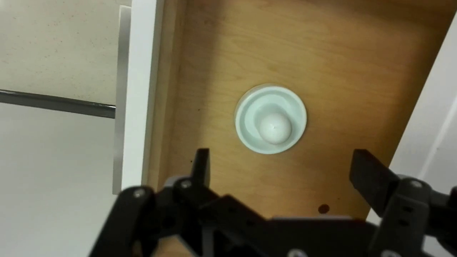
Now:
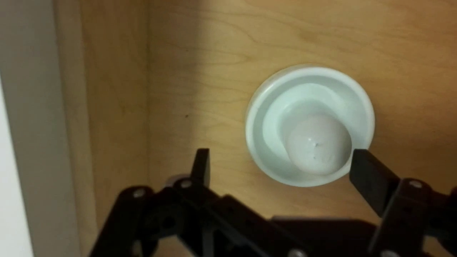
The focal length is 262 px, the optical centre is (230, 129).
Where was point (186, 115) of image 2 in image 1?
[199, 109]
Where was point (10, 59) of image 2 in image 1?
[152, 83]
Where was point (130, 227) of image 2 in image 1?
on the gripper
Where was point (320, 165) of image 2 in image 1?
[276, 138]
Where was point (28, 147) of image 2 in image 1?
[149, 120]
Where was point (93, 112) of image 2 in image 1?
[166, 106]
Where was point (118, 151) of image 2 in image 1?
[167, 127]
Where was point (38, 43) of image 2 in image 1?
[157, 75]
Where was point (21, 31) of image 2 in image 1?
[155, 71]
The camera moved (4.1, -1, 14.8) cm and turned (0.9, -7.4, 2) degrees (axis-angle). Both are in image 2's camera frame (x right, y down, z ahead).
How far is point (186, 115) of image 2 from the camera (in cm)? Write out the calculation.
In image 1: (199, 109)
Lens distortion: small
With the camera's turn undone = (199, 109) rotated by (-0.9, 7.4, -2) degrees = (232, 114)
Shift in x = 232 - 186 = 46 px
Pixels from centre = 232 - 230 = 2 px
Depth = (focal length × move right - pixels from centre × move ahead) / shift = (262 × 4.1 - 2 × 14.8) / 46 = (1074.2 - 29.6) / 46 = 1044.6 / 46 = 22.7 cm
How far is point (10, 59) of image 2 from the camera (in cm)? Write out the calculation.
In image 1: (152, 83)
Lens distortion: small
With the camera's turn undone = (152, 83) rotated by (-0.9, 7.4, -2) degrees = (186, 91)
Shift in x = 186 - 10 = 176 px
Pixels from centre = 186 - 230 = -44 px
Depth = (focal length × move right - pixels from centre × move ahead) / shift = (262 × 4.1 - (-44) × 14.8) / 176 = (1074.2 - (-651.2)) / 176 = 1725.4 / 176 = 9.8 cm
